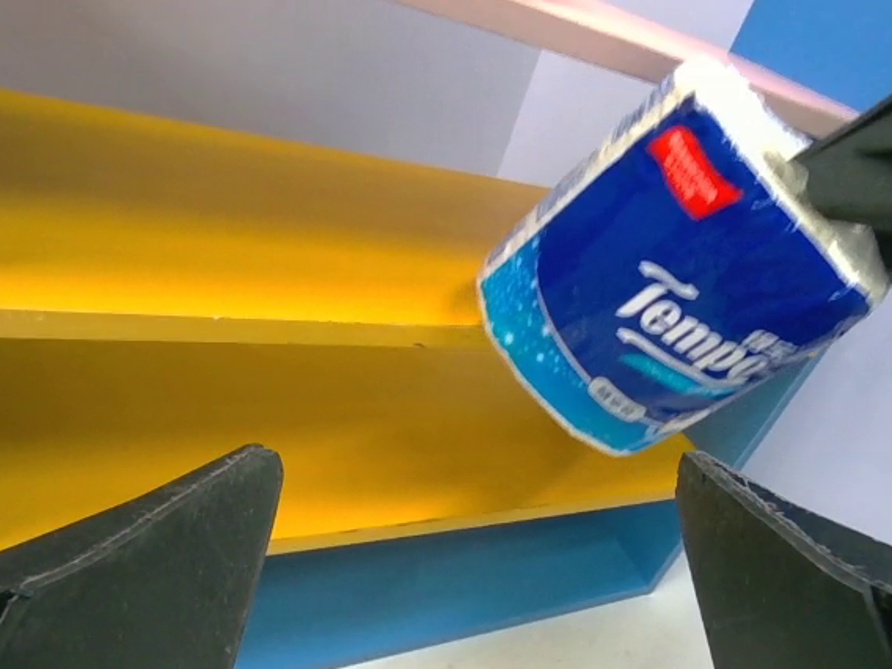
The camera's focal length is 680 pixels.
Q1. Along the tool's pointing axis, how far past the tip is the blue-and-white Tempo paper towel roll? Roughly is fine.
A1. 8 centimeters

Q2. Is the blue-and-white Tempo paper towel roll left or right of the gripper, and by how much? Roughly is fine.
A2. 6 centimeters to the right

